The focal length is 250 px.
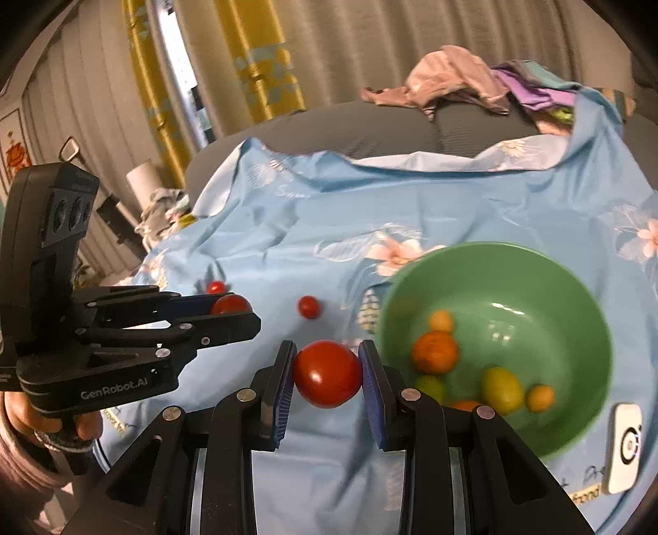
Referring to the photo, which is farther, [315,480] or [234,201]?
[234,201]

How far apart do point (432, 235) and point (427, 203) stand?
107 mm

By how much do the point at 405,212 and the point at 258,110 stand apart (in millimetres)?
871

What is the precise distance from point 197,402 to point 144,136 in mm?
1436

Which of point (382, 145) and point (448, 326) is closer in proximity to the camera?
point (448, 326)

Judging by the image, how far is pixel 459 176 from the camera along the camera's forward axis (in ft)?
1.56

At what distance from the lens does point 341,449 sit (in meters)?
0.16

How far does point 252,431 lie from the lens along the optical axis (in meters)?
0.07

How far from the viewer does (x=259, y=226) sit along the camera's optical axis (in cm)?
46.2

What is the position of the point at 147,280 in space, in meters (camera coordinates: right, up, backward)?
(-0.410, 0.001, -0.473)

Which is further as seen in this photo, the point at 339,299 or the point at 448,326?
the point at 339,299

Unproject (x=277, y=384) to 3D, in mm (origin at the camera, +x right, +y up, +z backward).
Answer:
(-18, -37, -84)

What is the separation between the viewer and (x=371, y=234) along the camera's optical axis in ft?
1.14

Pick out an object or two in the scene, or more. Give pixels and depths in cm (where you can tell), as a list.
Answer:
- brighter red tomato (328, 373): 10.0 cm
- bowl (576, 288)

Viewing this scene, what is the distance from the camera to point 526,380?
0.17 m

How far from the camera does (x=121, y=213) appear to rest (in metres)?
1.06

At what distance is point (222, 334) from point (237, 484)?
9.7cm

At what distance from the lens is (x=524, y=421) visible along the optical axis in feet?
0.47
